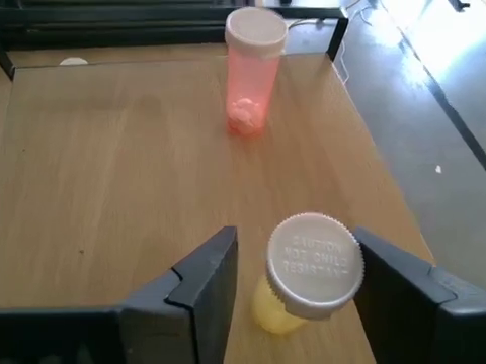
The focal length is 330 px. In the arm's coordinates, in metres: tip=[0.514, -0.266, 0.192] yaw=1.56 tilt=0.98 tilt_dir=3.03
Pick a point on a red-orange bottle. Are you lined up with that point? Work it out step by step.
Red-orange bottle: at (253, 75)
Going straight down, the gripper lands at: (296, 237)
Error right in the picture ≈ -0.018 m
Error up in the picture ≈ 0.076 m
Picture right, in the arm's axes = (cos(yaw), sin(yaw)) = (cos(1.56), sin(1.56)) = (0.011, 1.000)
Picture up, in the arm's axes = (-sin(yaw), cos(yaw)) = (-1.000, 0.011)
Move = error right * picture right + error up * picture up = -0.018 * (0.011, 1.000) + 0.076 * (-1.000, 0.011) = (-0.076, -0.017) m
Target = tip + move = (0.514, -0.266) + (-0.076, -0.017) = (0.438, -0.283) m
Distance to move = sqrt((-0.076)^2 + (-0.017)^2) = 0.078 m
Lined up (within 0.02 m)? 0.078 >= 0.02, so no
